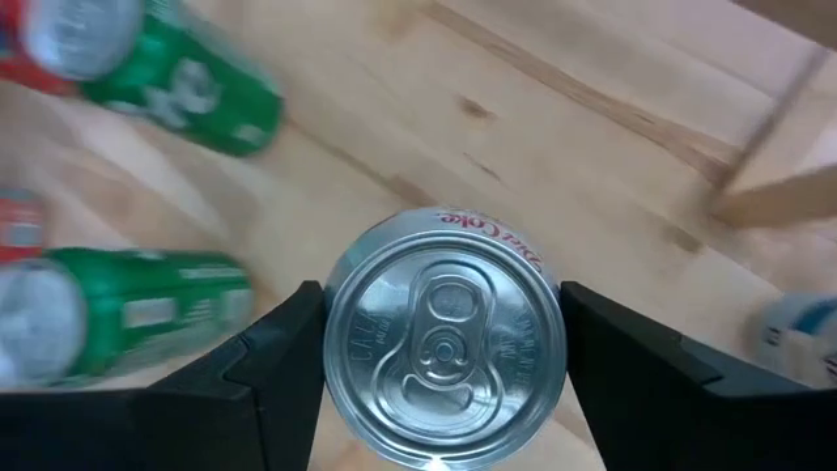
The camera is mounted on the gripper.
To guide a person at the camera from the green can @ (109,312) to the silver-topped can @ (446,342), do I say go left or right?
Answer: Right.
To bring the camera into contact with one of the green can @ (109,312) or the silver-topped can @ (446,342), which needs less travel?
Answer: The silver-topped can.
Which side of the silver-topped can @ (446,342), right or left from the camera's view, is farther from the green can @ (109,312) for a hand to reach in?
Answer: Right.
